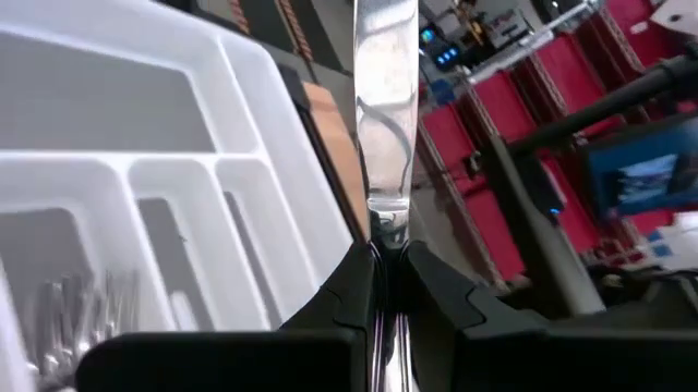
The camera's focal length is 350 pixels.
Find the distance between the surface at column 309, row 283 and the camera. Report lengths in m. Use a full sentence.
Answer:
The camera sees the surface at column 309, row 283 at a depth of 0.293 metres.
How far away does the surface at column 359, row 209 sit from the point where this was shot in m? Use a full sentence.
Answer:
Along the camera's viewing axis, the surface at column 359, row 209 is 0.461 metres out.
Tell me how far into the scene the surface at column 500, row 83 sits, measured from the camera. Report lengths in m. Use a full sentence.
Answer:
The z-distance from the camera to the surface at column 500, row 83 is 2.295 metres.
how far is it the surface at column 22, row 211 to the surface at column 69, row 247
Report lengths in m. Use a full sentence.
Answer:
In the real scene, the surface at column 22, row 211 and the surface at column 69, row 247 are separated by 0.027 metres, point to point.
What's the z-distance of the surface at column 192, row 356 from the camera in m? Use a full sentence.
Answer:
From the lens, the surface at column 192, row 356 is about 0.035 metres away.
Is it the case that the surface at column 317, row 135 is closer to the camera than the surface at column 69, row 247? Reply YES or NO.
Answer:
NO
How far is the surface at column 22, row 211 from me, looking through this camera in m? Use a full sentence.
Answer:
The z-distance from the camera to the surface at column 22, row 211 is 0.179 metres.
